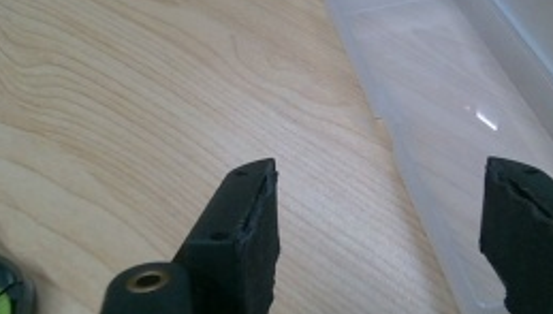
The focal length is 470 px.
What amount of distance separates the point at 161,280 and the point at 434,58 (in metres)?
0.19

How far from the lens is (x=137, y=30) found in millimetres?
254

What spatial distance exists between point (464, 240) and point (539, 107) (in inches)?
3.03

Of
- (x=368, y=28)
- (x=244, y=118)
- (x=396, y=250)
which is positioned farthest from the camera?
(x=368, y=28)

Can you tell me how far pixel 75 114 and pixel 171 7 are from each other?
0.08m

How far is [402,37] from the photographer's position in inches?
9.03

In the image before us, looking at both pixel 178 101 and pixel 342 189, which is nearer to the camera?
pixel 342 189

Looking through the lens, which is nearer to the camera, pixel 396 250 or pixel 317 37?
pixel 396 250

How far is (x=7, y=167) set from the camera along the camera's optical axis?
0.684ft

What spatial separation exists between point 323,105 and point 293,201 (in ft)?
0.17

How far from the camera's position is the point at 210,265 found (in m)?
0.07

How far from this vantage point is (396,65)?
0.22m

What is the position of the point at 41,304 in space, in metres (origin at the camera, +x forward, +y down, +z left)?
(0.170, 0.050, 0.079)

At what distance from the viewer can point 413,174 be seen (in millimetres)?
178

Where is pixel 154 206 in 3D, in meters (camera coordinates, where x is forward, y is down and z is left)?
(0.188, 0.019, 0.046)

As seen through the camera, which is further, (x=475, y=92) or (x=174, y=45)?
(x=174, y=45)

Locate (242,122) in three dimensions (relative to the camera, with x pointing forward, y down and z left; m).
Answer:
(0.207, -0.015, 0.014)

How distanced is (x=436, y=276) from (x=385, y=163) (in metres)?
0.05

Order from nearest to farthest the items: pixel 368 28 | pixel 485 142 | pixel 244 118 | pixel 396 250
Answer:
pixel 396 250 < pixel 485 142 < pixel 244 118 < pixel 368 28

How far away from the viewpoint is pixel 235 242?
0.07 meters

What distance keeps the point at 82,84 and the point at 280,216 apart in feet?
0.40

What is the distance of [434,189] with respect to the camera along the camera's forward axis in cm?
17.5

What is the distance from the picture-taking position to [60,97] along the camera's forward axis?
0.23m
